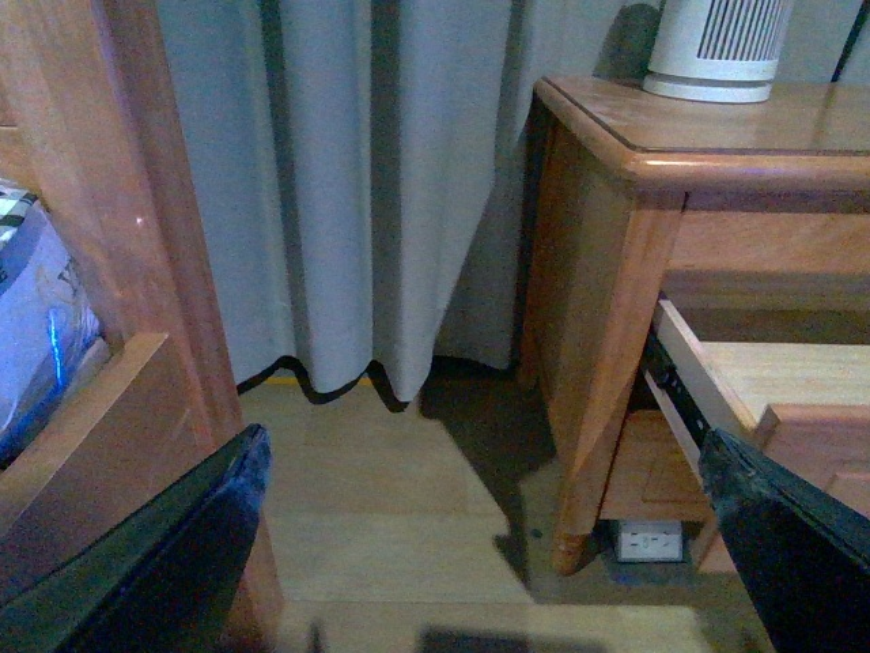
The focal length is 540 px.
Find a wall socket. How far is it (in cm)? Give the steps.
Position in the image: (642, 540)
Opposite edges: (616, 541), (683, 541)
Size in pixels = 683 - 616 = 67 px
Physical size: about 8.3 cm
Distance from the camera = focal length * physical size / size in pixels = 540 * 8.3 / 67 = 66.9 cm
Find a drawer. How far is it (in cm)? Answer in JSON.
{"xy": [775, 377], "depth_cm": 40.8}
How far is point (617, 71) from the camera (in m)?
0.694
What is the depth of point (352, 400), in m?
0.922
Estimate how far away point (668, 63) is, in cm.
58.8
